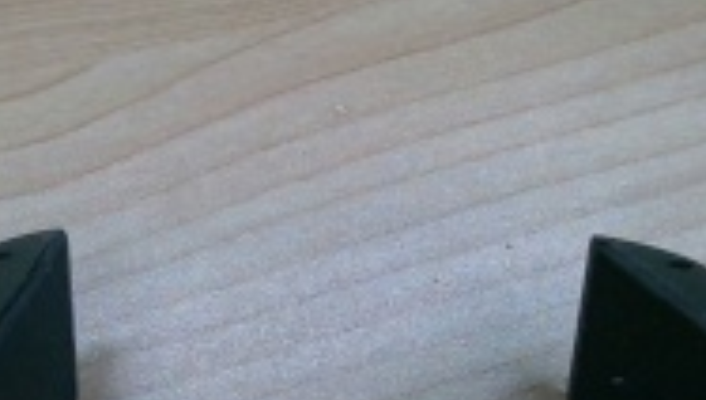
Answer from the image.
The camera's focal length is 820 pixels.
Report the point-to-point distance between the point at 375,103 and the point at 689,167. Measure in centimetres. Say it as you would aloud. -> Five centimetres.
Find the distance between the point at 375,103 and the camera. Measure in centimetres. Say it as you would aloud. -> Fourteen centimetres.
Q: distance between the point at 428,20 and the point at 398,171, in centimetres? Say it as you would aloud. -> Three centimetres.
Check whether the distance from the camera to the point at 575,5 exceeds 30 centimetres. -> Nope.
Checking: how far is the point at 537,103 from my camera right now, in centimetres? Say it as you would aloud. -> Fourteen centimetres.
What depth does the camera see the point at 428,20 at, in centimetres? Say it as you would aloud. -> Fifteen centimetres.
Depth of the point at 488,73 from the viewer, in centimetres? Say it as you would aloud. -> Fourteen centimetres.
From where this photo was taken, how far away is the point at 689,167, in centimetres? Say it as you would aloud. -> Fourteen centimetres.
